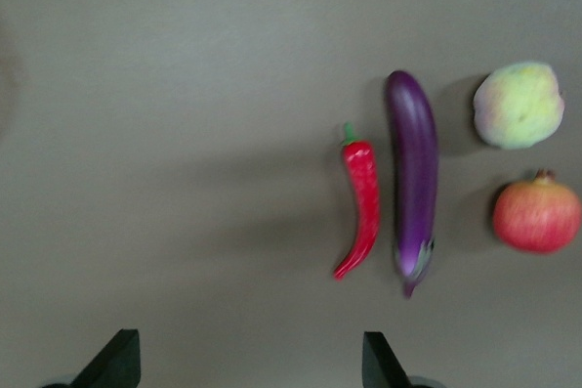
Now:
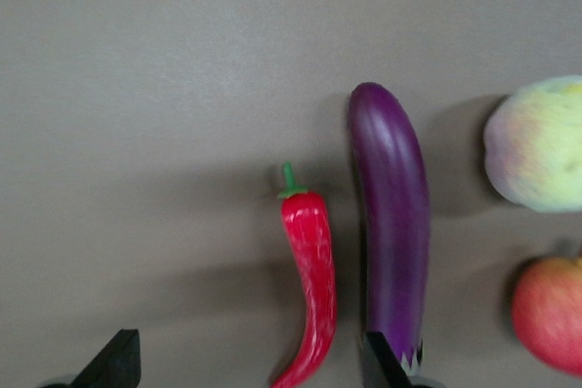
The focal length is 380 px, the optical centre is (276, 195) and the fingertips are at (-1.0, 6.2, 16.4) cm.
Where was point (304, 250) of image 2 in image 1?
[358, 178]
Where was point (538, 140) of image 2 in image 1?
[503, 103]
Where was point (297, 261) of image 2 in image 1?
[353, 185]
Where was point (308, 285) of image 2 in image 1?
[361, 200]
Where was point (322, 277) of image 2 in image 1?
[370, 194]
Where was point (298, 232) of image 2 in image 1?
[354, 166]
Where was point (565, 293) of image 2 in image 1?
[524, 199]
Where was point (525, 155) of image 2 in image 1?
[496, 113]
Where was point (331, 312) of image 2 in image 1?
[376, 217]
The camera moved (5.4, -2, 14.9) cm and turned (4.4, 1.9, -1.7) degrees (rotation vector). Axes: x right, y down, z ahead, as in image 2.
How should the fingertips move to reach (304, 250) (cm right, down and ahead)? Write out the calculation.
Match in image 1: (358, 178)
Lens distortion: small
Corrected for the turn = (358, 178) rotated by (-4.4, -1.9, 1.7) degrees = (345, 209)
Disparity in x = 345 − 304 = 41 px
Pixels from centre = 345 − 276 = 69 px
Depth = (focal length × move right − pixels from centre × move ahead) / disparity = (380 × 5.4 − 69 × 14.9) / 41 = (2052 − 1028.1) / 41 = 1023.9 / 41 = 25.0 cm
Right of the camera = (x − centre x) × depth / focal length = (304 − 276) × 25.0 / 380 = 1.8 cm
Down from the camera = (y − centre y) × depth / focal length = (250 − 195) × 25.0 / 380 = 3.6 cm
Offset = (right, down, depth) − fingertips = (1.8, 3.6, 25.0) − (-1.0, 6.2, 16.4) = (2.8, -2.6, 8.6) cm
Would the fingertips close on that exact spot? no
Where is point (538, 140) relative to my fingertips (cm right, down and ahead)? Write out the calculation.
Match in image 1: (503, 103)
Lens distortion: small
Corrected for the turn = (503, 103) rotated by (-4.4, -1.9, 1.7) degrees = (485, 141)
Disparity in x = 485 − 538 = -53 px
Pixels from centre = 485 − 276 = 209 px
Depth = (focal length × move right − pixels from centre × move ahead) / disparity = (380 × 5.4 − 209 × 14.9) / (-53) = (2052 − 3114.1) / (-53) = -1062.1 / (-53) = 20.0 cm
Right of the camera ≈ 14.0 cm
Down from the camera ≈ -3.0 cm
Offset = (right, down, depth) − fingertips = (14.0, -3.0, 20.0) − (-1.0, 6.2, 16.4) = (15.0, -9.2, 3.6) cm
Would the fingertips close on that exact spot? no
